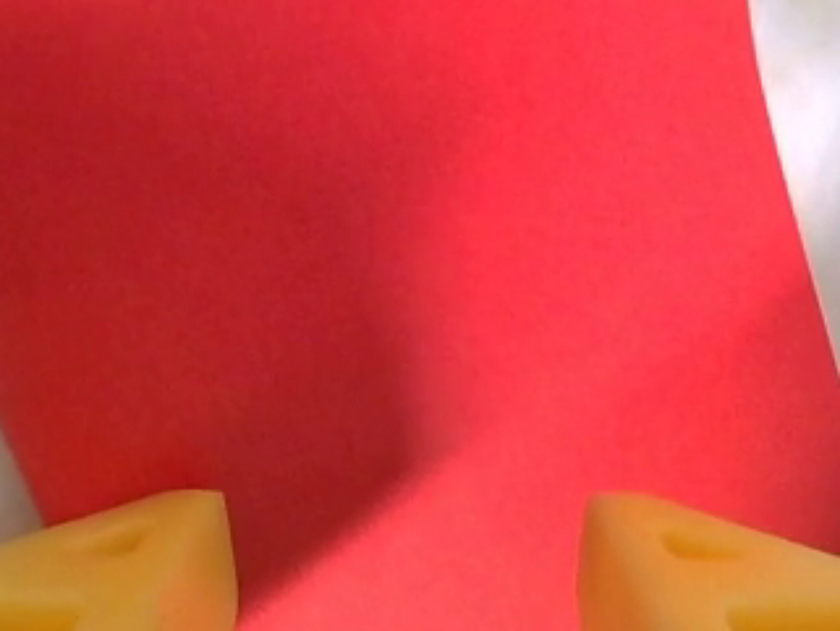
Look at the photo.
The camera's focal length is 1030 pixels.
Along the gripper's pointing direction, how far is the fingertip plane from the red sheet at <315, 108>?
20 millimeters
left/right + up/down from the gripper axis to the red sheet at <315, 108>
left: 8 millimeters, up: 34 millimeters
